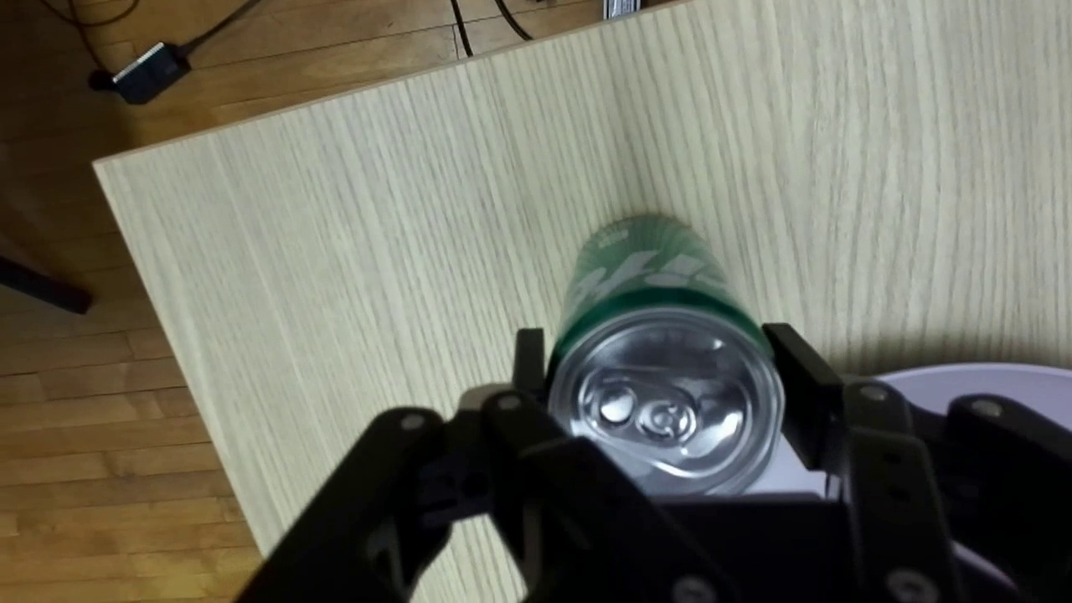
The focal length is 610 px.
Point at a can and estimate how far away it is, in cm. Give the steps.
Pixel: (667, 392)
Edge pixels: (560, 331), (781, 386)
Span in the image = √((781 - 560)² + (386 - 331)²) = 228 px
True span ≈ 5.2 cm
Distance from the camera = focal length × true span / span in the image = 610 × 5.2 / 228 = 13.9 cm
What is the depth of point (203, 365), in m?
0.29
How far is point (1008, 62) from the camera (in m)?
0.21
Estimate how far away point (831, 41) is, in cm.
21.7
